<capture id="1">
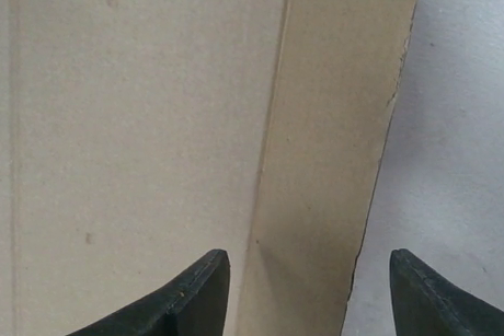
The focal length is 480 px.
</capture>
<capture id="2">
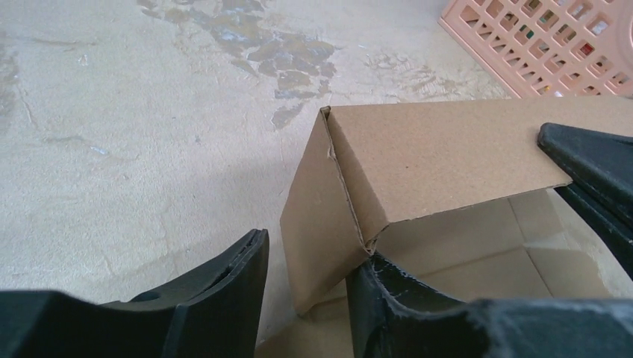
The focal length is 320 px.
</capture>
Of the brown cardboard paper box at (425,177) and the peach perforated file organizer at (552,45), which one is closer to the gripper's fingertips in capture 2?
the brown cardboard paper box
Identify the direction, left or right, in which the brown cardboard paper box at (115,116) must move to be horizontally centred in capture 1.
right
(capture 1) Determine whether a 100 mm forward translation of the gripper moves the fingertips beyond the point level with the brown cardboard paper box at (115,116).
yes
